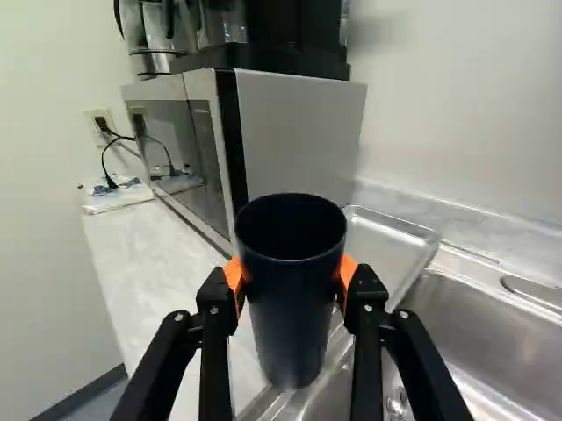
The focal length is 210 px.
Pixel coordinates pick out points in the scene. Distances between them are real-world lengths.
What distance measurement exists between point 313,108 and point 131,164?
0.68 meters

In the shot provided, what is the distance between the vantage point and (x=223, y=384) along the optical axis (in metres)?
0.09

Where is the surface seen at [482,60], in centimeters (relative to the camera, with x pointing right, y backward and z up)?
(35.6, -36.9, 29.6)

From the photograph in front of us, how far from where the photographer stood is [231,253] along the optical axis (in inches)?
15.43

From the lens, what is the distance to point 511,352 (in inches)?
13.78

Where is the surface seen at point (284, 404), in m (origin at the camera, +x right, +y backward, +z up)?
(-0.005, -0.226, -0.201)

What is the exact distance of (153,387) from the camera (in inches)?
3.40

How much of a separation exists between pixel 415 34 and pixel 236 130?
449mm

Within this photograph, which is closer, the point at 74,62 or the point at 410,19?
the point at 410,19

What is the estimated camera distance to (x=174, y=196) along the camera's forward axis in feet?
1.74

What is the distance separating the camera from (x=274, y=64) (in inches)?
12.42

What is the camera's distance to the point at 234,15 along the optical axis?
0.38 m

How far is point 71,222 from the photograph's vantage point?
2.178 ft

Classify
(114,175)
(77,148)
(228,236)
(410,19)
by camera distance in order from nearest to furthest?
(228,236) → (410,19) → (77,148) → (114,175)

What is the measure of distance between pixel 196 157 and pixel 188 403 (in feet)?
1.09

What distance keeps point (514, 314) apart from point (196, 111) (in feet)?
1.96

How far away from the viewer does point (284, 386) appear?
0.20 m

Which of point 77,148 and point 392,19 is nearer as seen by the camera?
point 392,19

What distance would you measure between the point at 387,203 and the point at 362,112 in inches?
9.44

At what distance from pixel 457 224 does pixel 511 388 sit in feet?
1.03

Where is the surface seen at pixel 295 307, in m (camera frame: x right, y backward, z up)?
(0.004, -0.131, -0.054)

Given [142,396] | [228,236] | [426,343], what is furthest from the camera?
[228,236]

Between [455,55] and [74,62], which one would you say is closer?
[455,55]
